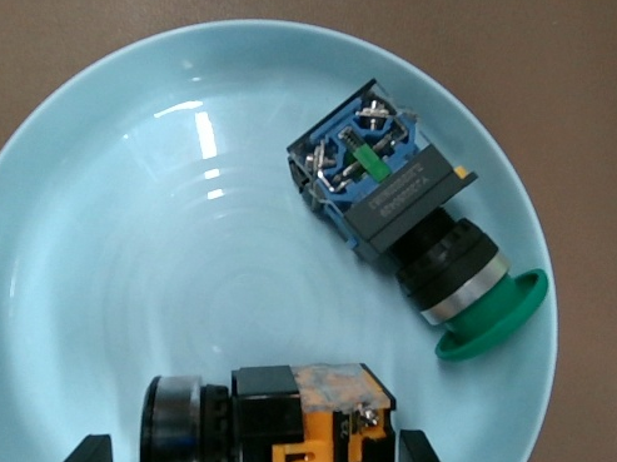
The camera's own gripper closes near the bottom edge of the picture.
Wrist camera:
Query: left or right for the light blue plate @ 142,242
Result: left
